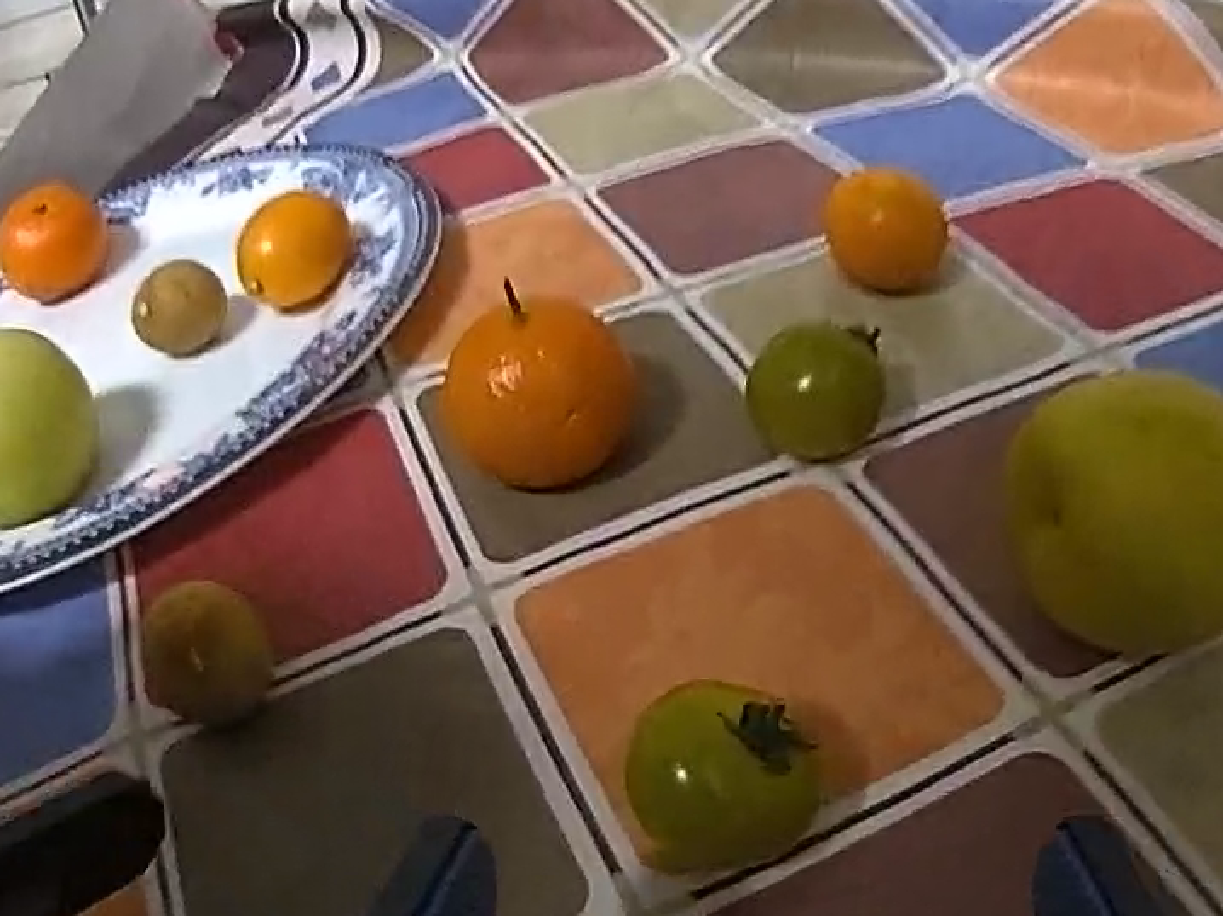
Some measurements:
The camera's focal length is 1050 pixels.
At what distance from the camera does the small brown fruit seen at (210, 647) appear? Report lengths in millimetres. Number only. 169
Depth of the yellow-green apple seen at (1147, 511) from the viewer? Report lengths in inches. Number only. 6.1
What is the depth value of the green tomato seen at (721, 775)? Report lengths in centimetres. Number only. 14.5
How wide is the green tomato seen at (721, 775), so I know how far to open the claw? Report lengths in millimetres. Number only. 29
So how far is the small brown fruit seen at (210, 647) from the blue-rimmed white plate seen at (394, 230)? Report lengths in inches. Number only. 6.3
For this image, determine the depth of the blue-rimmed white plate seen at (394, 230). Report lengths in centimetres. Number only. 28.4
